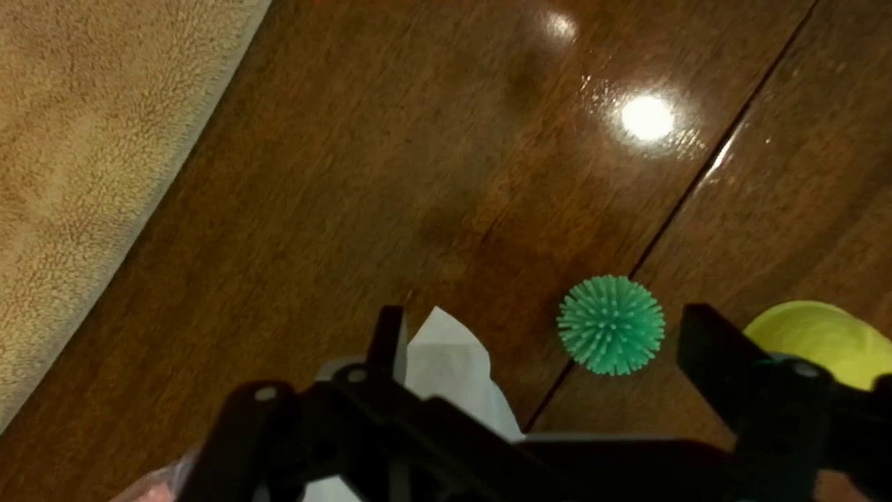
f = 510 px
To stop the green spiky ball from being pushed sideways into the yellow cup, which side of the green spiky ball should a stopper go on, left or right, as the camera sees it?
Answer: right
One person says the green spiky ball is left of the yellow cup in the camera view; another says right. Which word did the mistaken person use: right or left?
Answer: right
